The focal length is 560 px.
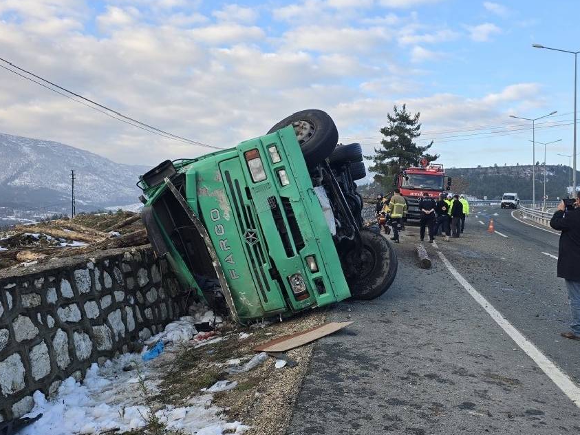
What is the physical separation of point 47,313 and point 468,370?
357cm

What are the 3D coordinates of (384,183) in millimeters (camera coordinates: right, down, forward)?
(11620, -4171, 67852)

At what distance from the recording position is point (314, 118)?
749cm

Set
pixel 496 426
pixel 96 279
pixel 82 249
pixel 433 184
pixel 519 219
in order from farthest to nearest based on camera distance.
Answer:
1. pixel 519 219
2. pixel 433 184
3. pixel 82 249
4. pixel 96 279
5. pixel 496 426

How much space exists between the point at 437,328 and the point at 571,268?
163 cm

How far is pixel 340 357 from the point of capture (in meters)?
4.95

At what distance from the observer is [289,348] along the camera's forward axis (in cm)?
527

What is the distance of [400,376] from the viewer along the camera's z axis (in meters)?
4.44

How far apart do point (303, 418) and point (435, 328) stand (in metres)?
2.97

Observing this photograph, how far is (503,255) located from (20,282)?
12.9 metres

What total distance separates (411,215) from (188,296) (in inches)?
616

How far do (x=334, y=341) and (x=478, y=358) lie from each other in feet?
4.54

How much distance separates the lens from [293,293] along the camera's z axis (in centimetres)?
641

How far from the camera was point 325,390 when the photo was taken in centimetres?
411

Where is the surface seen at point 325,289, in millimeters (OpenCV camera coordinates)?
(410, 817, 6370)

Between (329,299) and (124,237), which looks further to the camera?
(124,237)

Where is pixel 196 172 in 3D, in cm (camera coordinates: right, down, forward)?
(-106, -52, 658)

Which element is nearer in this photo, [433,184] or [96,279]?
[96,279]

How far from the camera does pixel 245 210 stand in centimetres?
641

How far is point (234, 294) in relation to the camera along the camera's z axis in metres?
6.56

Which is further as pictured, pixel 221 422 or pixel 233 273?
pixel 233 273

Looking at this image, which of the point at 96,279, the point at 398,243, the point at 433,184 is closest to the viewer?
the point at 96,279

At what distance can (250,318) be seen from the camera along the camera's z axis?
6.67m
